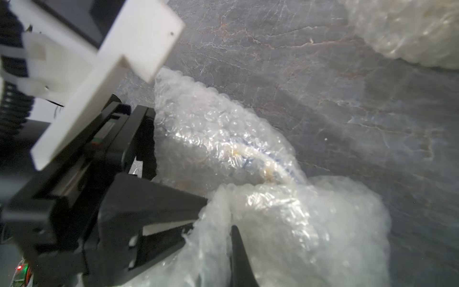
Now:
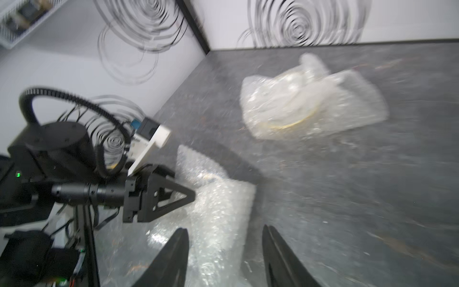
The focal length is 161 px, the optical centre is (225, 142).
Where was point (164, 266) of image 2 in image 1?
on the gripper
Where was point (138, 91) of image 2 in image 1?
out of view
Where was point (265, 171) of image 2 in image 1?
[370, 148]
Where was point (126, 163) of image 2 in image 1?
moved
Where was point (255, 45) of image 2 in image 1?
out of view
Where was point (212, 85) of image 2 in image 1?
out of view
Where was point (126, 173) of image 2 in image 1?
moved
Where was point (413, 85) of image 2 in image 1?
out of view
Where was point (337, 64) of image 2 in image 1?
out of view
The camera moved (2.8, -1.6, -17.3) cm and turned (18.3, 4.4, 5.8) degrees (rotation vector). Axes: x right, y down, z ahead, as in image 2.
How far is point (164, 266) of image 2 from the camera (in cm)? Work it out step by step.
In image 1: it moves with the camera, so can't triangulate
Depth ≈ 6.5 cm
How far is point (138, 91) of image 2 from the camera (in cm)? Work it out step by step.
In image 1: out of view, so can't triangulate
Depth ≈ 64.0 cm
